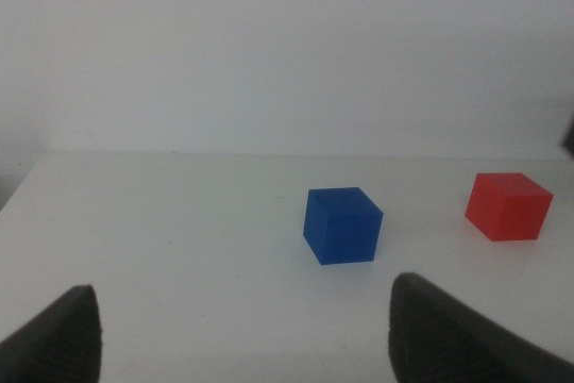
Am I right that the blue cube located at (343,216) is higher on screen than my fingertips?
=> yes
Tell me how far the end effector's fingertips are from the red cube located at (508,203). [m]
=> approx. 0.442 metres
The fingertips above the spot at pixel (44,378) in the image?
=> yes
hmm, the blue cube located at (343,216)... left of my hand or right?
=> right
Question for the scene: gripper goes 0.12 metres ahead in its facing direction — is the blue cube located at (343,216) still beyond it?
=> yes
